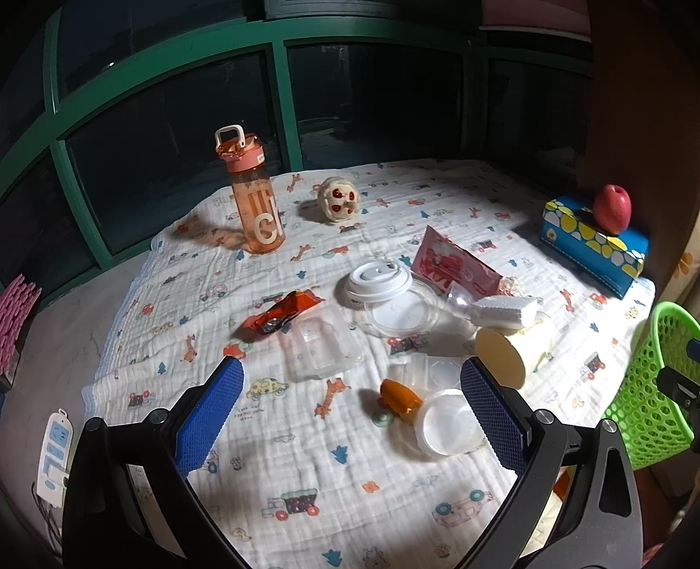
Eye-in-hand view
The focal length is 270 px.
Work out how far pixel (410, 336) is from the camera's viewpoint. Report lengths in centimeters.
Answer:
31.8
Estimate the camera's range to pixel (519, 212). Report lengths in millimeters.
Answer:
530
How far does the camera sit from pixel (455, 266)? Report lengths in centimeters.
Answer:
34.1
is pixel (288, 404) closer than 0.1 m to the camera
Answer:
No
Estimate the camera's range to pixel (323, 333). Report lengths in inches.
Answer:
13.1
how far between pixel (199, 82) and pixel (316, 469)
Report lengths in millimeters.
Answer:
736
